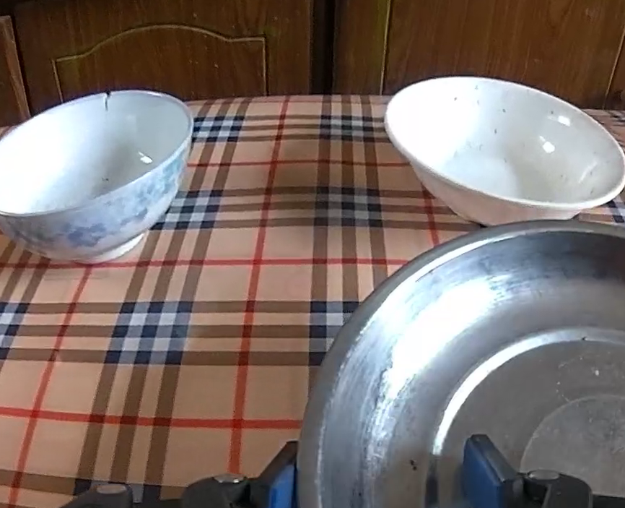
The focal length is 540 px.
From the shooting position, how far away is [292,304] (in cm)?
27.7

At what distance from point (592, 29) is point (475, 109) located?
292 millimetres

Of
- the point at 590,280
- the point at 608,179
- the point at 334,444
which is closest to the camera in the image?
the point at 334,444

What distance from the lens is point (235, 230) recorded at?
1.060ft

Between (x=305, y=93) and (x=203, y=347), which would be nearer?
(x=203, y=347)

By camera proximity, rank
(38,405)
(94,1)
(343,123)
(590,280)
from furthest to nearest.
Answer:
1. (94,1)
2. (343,123)
3. (38,405)
4. (590,280)

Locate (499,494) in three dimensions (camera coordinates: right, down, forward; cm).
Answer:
(3.9, 5.1, 10.1)

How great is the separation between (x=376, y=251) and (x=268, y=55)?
380mm

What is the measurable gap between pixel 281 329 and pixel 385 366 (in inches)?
4.11

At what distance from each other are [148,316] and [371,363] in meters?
0.152

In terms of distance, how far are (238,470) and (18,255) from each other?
0.210 meters

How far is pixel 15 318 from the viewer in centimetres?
27.3

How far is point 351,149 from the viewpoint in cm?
38.8

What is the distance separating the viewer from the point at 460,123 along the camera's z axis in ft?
1.201

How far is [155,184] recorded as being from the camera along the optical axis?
0.857 ft

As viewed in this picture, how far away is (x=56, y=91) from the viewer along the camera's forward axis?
62.3 centimetres

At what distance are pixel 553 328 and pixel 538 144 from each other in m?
0.209

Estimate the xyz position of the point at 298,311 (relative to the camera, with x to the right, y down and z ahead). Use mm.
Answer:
(-7, 29, 273)

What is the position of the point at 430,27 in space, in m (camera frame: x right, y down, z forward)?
(0.121, -0.253, 0.548)

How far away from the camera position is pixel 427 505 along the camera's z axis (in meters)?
0.148

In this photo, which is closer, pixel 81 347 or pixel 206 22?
pixel 81 347

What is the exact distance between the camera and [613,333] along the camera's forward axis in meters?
0.184

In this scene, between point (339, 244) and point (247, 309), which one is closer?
point (247, 309)
